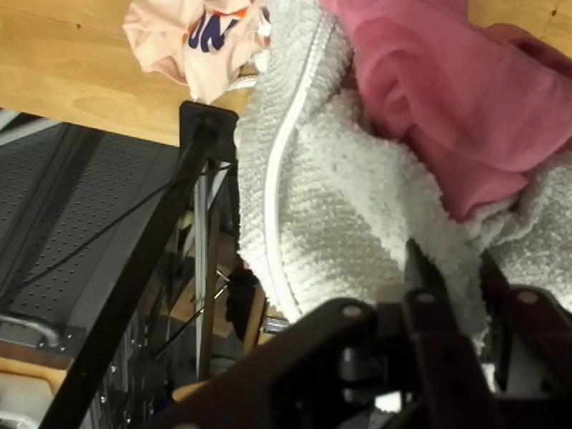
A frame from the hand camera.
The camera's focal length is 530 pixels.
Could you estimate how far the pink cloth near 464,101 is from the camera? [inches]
Approx. 6.4 inches.
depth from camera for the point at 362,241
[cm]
Approx. 17.1 centimeters.
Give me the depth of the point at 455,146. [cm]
Approx. 16.2 centimeters.
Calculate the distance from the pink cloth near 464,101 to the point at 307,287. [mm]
Approx. 79 millimeters.
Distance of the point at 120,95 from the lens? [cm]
Approx. 70.6 centimeters.
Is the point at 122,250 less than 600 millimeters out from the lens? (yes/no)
No.
